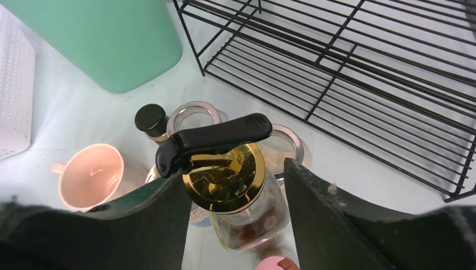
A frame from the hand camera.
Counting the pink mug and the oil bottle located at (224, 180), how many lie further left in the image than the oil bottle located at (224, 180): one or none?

One

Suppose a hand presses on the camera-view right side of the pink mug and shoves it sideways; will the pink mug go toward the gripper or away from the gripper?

Away from the gripper

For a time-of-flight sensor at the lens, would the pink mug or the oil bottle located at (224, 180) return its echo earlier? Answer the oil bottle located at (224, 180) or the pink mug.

The oil bottle

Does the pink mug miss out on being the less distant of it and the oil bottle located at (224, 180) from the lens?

Yes

